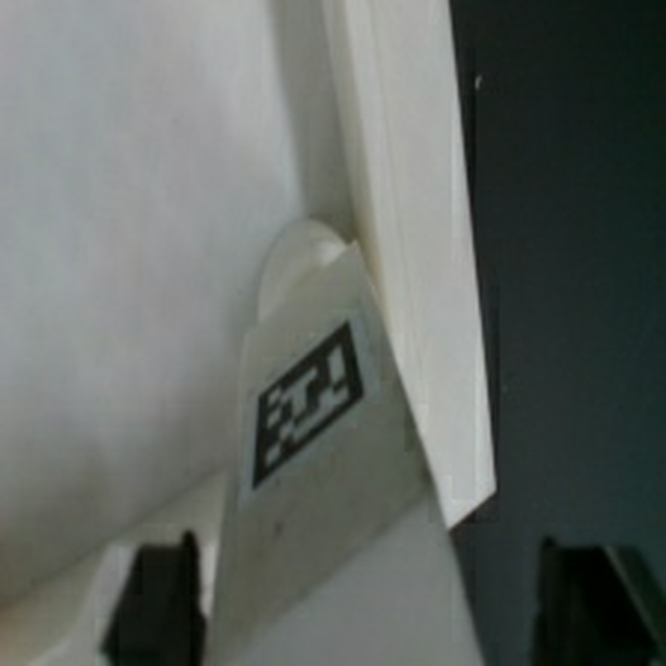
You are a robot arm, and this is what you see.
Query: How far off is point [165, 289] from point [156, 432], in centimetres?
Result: About 2.6 cm
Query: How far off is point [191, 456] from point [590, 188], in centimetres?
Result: About 15.2 cm
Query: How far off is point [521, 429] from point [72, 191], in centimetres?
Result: About 16.1 cm
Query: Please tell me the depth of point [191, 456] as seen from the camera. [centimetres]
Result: About 15.0 cm
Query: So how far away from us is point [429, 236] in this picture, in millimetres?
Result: About 130 mm
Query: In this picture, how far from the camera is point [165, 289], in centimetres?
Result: About 14.0 cm
